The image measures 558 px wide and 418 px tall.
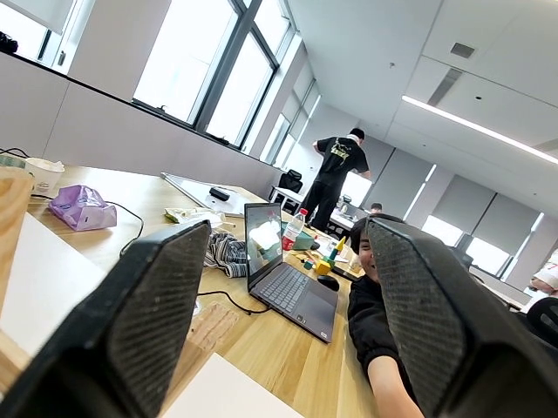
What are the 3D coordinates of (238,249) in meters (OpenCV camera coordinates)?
(-0.157, 0.111, 0.876)

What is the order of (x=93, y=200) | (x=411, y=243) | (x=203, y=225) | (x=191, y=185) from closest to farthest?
(x=411, y=243) < (x=203, y=225) < (x=93, y=200) < (x=191, y=185)

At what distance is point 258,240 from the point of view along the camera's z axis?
0.814 m

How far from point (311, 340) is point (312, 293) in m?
0.254

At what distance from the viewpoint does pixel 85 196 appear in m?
0.651

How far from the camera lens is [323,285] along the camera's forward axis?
3.343 feet

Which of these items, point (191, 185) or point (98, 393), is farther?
point (191, 185)

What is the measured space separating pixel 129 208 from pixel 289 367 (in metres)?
0.685

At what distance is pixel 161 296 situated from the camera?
0.226 feet

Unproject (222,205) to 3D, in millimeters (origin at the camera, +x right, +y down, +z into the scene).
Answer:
(-339, -59, 1419)

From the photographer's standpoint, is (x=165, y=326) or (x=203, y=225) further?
(x=203, y=225)

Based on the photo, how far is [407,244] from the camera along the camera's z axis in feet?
0.235

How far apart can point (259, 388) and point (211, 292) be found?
262mm

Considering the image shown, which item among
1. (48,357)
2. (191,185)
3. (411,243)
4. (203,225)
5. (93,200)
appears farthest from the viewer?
(191,185)

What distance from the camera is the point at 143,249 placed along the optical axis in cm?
6.9

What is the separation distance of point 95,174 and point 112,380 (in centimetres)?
116.4

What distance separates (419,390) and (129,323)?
0.247ft

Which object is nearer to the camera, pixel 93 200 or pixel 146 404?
pixel 146 404

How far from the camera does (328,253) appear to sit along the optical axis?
1.555 meters

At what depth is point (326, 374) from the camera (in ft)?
1.842

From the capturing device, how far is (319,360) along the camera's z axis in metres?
0.593

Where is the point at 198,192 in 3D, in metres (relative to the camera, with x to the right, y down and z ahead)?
(-0.473, -0.130, 1.429)

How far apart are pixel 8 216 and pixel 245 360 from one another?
429mm
